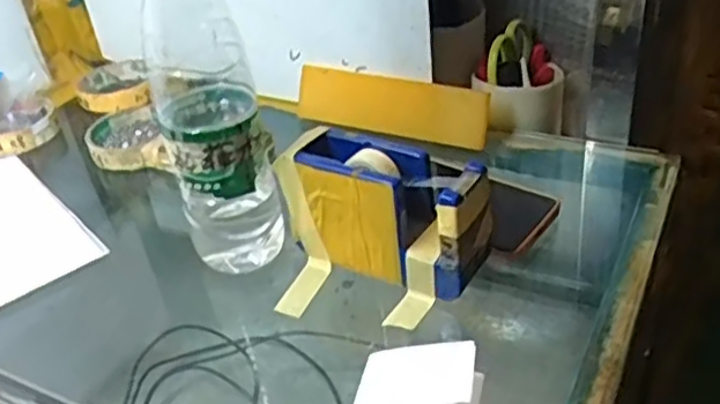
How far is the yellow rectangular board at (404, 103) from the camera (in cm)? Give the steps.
Edge pixels: (299, 91), (487, 122)
True span: about 17.0 cm
Span in pixels = sqrt((487 - 299)^2 + (122 - 91)^2) = 191 px
Focal length: about 710 px
Depth = focal length * true span / span in pixels = 710 * 17.0 / 191 = 63.2 cm
